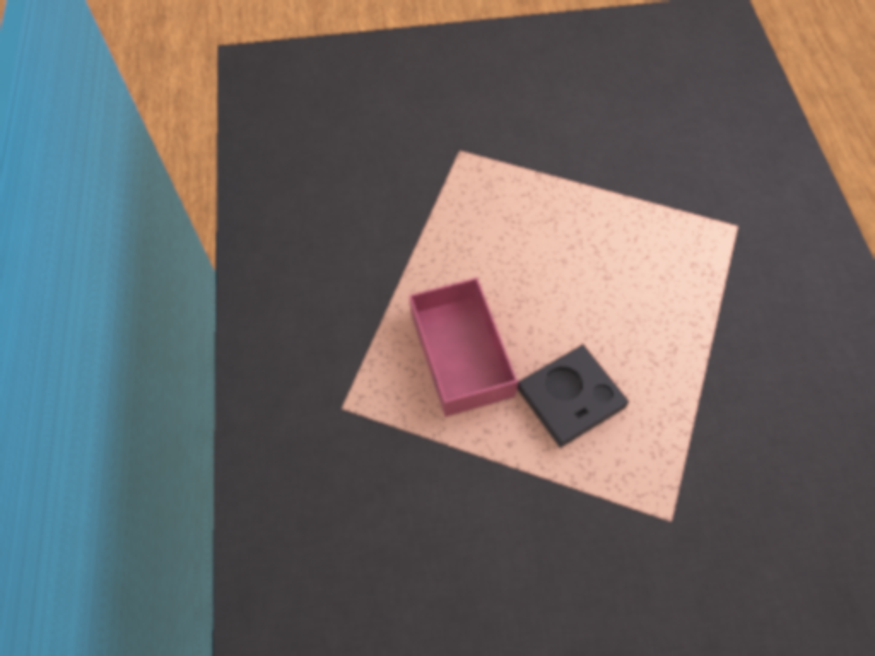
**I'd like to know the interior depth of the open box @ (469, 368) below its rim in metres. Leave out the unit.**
0.036

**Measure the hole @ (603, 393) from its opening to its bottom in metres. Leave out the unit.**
0.005

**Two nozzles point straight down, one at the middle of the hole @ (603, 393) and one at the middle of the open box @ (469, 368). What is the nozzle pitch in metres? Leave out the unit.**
0.152

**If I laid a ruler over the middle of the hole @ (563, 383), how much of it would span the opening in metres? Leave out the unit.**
0.039

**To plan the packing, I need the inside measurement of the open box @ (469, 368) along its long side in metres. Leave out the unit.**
0.124

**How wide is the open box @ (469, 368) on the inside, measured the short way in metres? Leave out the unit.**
0.072

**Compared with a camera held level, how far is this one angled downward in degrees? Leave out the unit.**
61

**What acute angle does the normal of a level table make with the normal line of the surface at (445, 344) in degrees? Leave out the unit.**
0

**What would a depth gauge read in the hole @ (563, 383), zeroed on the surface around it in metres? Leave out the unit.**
0.011

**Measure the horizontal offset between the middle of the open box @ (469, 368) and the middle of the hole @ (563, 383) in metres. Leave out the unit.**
0.112

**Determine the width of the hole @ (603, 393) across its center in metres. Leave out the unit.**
0.020

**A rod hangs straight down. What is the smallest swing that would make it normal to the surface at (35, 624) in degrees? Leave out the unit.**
90

